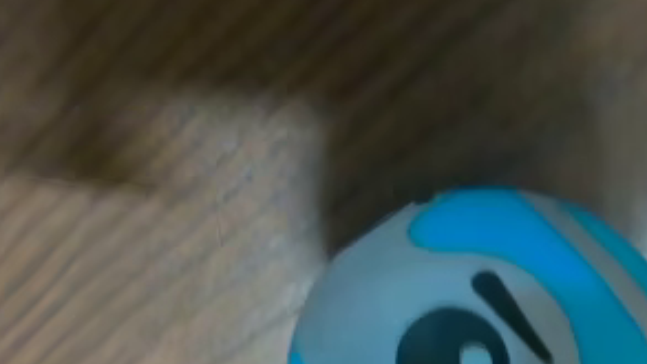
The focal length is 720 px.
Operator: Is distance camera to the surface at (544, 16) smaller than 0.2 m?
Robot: yes
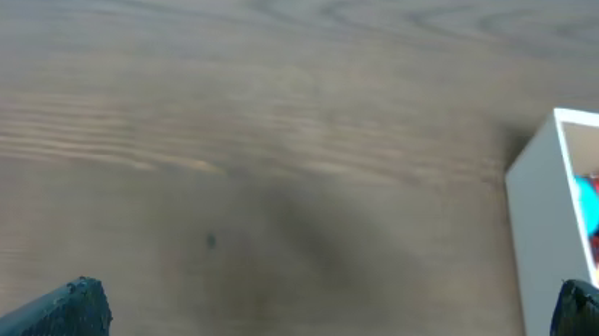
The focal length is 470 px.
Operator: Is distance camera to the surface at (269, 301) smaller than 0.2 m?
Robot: no
